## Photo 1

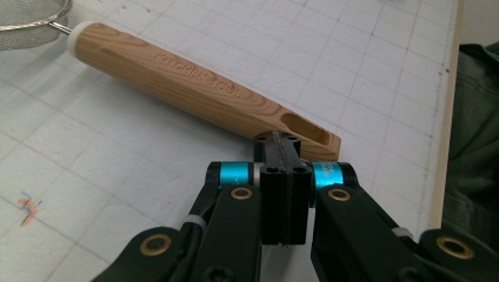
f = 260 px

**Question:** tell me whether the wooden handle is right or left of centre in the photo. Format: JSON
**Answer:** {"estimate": "left"}

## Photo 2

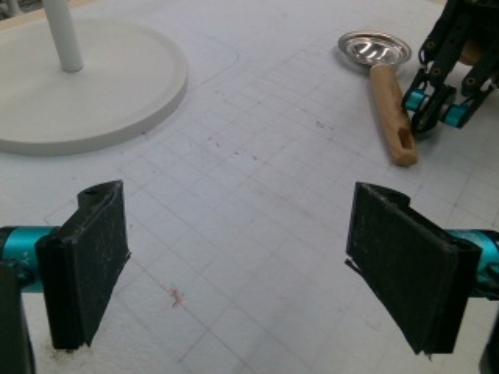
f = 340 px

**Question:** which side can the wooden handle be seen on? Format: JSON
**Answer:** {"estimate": "right"}

